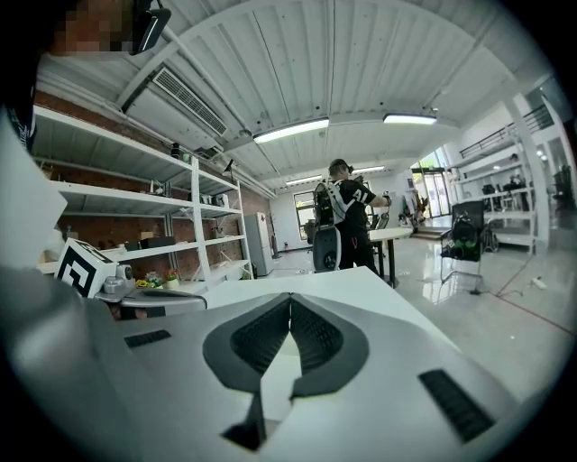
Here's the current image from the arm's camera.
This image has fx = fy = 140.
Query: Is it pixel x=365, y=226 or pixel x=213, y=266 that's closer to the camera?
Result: pixel x=365, y=226
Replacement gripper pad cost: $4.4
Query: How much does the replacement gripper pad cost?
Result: $4.4
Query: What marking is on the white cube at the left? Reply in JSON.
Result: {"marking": "black square fiducial-style pattern"}
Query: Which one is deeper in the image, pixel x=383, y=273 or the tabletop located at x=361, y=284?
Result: pixel x=383, y=273
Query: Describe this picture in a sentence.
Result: A fisheye view from a gripper shows a bright workshop with white shelves along a brick wall, a person in dark clothes standing at a table, and a chair on a shiny floor.
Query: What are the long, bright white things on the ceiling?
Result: Ceiling lights
